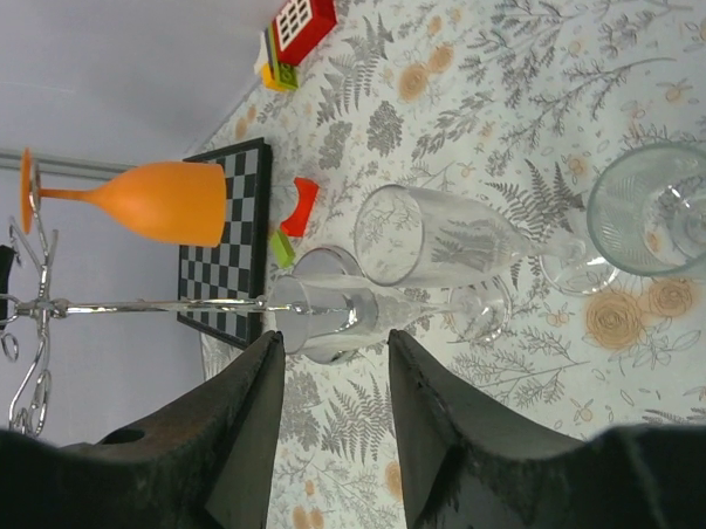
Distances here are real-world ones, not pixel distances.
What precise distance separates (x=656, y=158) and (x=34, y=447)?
0.30 m

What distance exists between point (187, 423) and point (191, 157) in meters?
0.93

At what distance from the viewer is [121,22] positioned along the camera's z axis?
25.78 inches

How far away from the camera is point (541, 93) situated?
0.43 meters

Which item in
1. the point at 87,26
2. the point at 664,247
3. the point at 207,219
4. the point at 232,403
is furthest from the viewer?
the point at 87,26

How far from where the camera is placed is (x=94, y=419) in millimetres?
873

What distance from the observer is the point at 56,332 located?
2.866 feet

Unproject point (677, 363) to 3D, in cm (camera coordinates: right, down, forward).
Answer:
(22.0, 6.7, 34.6)

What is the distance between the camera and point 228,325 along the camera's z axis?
0.80 meters

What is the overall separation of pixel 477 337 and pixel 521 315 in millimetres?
51

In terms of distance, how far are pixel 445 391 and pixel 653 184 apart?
1.086ft

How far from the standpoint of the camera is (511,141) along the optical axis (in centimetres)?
45.0

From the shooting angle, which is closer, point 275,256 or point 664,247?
point 664,247

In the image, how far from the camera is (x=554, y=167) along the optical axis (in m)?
0.42

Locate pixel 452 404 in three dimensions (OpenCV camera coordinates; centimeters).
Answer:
(1.7, 2.4, 8.8)

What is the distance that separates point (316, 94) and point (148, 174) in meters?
0.30

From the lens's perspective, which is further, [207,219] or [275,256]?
[275,256]

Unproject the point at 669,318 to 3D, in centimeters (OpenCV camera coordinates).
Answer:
(21.7, 3.8, 35.1)

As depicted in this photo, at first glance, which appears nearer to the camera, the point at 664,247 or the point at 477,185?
the point at 664,247

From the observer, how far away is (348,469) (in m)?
0.60

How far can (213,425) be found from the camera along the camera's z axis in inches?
3.03

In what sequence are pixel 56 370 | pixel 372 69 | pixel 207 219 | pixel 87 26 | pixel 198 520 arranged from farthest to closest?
pixel 56 370 → pixel 87 26 → pixel 372 69 → pixel 207 219 → pixel 198 520

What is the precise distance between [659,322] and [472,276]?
0.16 metres
